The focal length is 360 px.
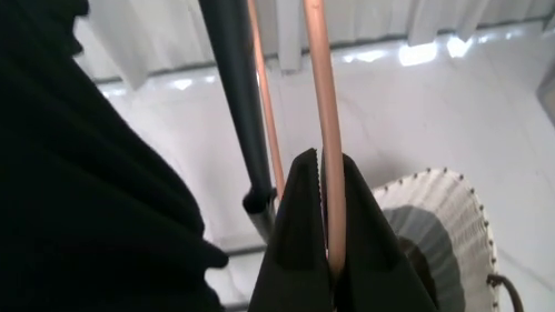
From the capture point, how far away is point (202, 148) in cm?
121.6

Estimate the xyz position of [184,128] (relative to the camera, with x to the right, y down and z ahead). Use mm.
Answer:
(-319, -94, 1249)

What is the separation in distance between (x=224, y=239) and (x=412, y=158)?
2.199ft

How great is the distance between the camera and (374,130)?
4.063 ft

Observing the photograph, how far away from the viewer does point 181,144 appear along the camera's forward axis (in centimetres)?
122.4

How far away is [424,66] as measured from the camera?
133.7 cm

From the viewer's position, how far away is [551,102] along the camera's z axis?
4.036ft

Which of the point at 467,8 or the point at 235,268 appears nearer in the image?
the point at 235,268

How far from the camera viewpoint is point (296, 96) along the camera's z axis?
4.272 ft

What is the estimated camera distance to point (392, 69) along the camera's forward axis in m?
1.335

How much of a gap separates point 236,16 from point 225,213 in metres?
0.981

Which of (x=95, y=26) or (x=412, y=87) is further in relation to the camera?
(x=412, y=87)

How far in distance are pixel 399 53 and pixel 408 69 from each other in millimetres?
72

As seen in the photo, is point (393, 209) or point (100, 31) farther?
point (100, 31)

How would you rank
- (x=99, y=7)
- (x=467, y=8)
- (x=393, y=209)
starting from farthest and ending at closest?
1. (x=467, y=8)
2. (x=99, y=7)
3. (x=393, y=209)

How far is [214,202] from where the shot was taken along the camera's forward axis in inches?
44.79

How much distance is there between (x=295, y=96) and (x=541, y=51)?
980mm

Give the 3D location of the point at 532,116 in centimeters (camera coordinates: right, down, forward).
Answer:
(90.6, -14.3, 124.1)

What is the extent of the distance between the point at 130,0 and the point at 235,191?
64.6 centimetres

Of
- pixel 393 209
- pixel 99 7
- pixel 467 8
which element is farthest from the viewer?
pixel 467 8

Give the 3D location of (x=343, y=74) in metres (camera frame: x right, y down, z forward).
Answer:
(0.243, -0.298, 1.328)

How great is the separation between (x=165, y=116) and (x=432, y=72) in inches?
38.60

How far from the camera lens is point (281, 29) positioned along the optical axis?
1167 mm
